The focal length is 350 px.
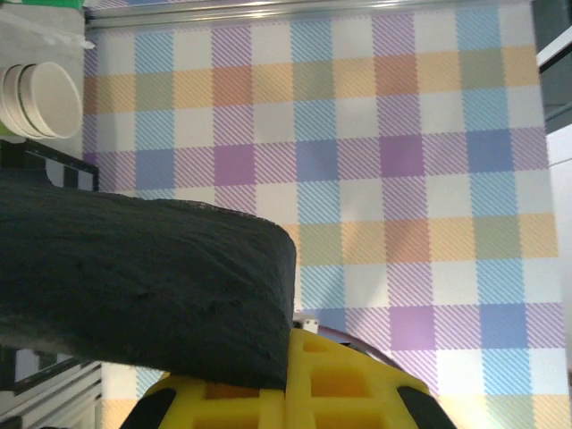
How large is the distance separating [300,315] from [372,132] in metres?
0.510

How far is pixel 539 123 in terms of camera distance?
2.316 ft

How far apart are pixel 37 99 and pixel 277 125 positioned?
456mm

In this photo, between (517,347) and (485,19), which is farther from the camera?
(485,19)

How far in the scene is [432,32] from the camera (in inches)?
29.18

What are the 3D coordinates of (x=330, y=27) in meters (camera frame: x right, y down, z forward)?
(0.107, -0.410, 0.759)

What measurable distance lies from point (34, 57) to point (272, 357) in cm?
71.3

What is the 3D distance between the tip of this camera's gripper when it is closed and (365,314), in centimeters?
66.6

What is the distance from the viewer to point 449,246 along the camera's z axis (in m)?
0.708

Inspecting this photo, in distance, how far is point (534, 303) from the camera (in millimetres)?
684

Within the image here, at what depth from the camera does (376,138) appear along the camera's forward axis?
2.415 ft

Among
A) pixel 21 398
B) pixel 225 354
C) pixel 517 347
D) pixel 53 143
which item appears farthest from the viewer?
pixel 517 347

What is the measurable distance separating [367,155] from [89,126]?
61.5cm

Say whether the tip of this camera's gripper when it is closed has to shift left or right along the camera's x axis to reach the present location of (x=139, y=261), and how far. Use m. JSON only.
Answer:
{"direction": "left", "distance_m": 0.033}

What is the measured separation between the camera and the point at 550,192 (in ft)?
2.274

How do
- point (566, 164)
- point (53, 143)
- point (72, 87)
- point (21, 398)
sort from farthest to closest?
1. point (566, 164)
2. point (53, 143)
3. point (21, 398)
4. point (72, 87)

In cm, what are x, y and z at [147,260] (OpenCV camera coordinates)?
(-3.1, 1.0, 8.0)

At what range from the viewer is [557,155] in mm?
2178

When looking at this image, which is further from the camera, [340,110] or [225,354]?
[340,110]

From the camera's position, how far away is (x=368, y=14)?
2.474 feet

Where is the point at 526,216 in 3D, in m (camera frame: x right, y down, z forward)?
(0.492, 0.002, 0.695)

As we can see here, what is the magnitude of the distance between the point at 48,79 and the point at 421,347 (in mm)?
758

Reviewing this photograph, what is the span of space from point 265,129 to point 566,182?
7.212ft

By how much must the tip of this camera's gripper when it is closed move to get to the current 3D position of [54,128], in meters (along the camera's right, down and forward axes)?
(-0.270, -0.139, 0.322)

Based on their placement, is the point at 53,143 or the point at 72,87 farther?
the point at 53,143

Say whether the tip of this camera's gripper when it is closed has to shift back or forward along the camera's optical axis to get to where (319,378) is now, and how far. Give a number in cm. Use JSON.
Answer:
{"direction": "back", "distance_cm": 2.2}

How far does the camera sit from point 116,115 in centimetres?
77.8
